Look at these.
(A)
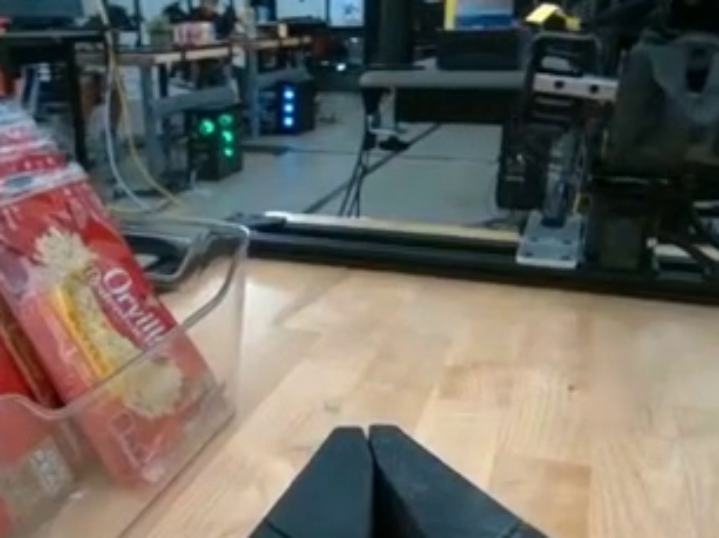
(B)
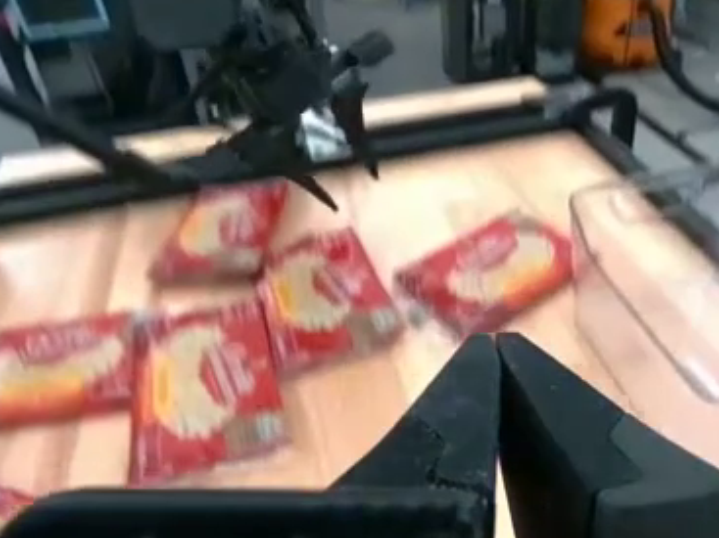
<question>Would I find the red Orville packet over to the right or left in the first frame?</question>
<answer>left</answer>
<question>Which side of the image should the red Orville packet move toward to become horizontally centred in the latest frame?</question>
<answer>right</answer>
